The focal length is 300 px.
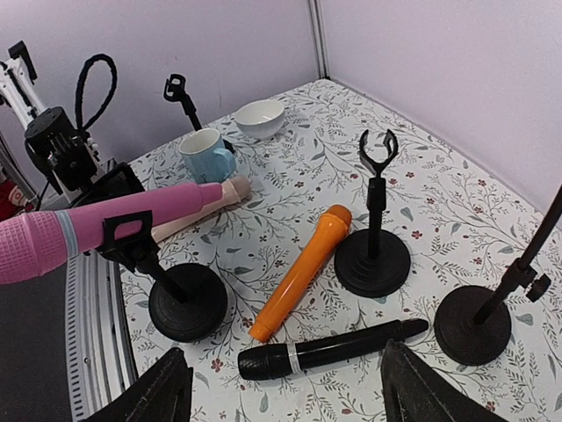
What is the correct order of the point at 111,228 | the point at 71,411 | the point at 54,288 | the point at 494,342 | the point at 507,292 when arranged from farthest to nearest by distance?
the point at 54,288 > the point at 71,411 > the point at 494,342 > the point at 507,292 > the point at 111,228

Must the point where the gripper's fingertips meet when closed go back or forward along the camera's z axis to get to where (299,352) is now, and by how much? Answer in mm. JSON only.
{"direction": "forward", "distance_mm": 221}

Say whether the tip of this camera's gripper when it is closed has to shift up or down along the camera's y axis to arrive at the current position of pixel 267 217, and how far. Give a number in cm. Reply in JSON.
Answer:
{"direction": "up", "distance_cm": 3.7}

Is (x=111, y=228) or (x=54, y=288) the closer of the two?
(x=111, y=228)

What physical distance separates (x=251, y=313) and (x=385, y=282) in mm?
189

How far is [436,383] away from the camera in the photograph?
0.062 meters

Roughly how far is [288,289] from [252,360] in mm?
107

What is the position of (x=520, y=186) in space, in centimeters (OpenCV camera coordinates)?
(45.4, -4.2, 44.5)

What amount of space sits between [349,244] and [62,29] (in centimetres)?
83.0

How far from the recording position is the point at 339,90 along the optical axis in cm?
81.3

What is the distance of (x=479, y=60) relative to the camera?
412mm

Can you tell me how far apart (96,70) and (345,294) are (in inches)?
31.34

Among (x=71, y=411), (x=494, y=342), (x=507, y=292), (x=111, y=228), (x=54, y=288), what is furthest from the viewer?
(x=54, y=288)

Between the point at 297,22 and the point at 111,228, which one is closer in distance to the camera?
the point at 111,228

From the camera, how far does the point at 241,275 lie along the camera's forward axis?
1.467 feet

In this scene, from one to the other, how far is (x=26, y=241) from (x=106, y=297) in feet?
1.226

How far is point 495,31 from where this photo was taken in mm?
351

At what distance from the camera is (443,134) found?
1.924 ft

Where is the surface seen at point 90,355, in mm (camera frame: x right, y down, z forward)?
(-311, 238, 378)

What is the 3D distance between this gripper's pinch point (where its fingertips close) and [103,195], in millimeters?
248

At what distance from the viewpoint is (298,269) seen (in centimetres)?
40.0

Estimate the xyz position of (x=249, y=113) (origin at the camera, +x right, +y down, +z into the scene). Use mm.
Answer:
(-78, -231, 701)

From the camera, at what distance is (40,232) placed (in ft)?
0.500

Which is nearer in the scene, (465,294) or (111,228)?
(111,228)

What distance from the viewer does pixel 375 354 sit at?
328 mm

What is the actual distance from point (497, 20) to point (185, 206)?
0.545 m

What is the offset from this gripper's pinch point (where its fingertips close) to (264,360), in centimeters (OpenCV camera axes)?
(-2.1, 12.0, 21.8)
